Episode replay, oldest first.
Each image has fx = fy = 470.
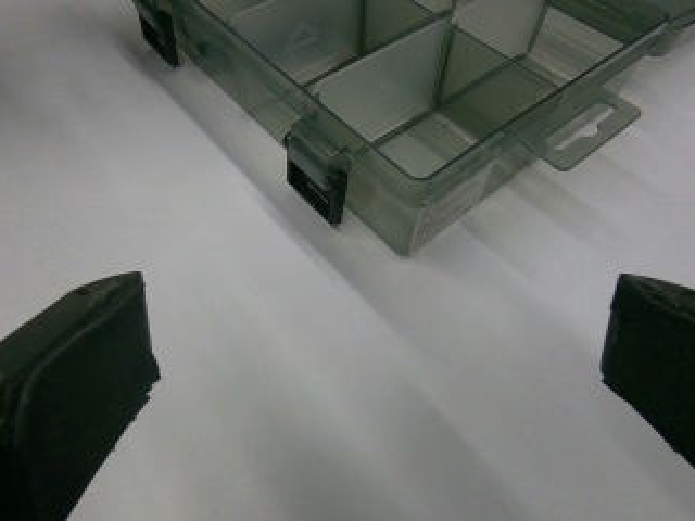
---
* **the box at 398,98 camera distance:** 182 mm
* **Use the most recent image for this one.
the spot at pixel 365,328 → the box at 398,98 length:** 91 mm
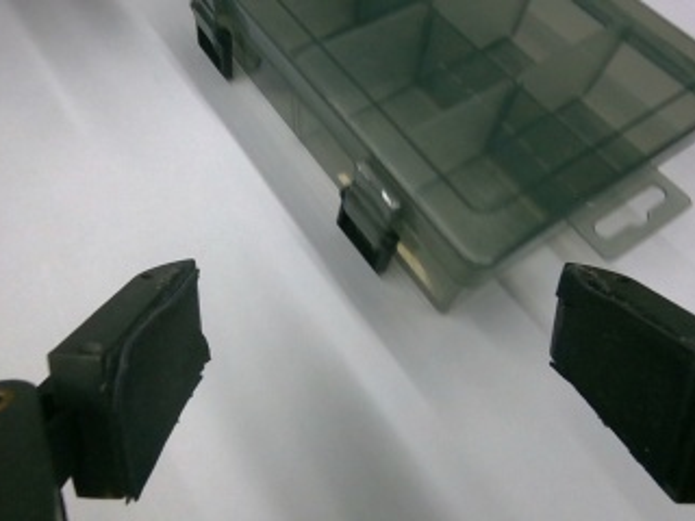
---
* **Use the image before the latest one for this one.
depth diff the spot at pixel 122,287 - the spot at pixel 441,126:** -125 mm
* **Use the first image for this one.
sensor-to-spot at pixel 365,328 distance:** 149 mm
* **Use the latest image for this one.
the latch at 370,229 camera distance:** 158 mm
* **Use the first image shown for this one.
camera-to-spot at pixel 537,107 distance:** 143 mm
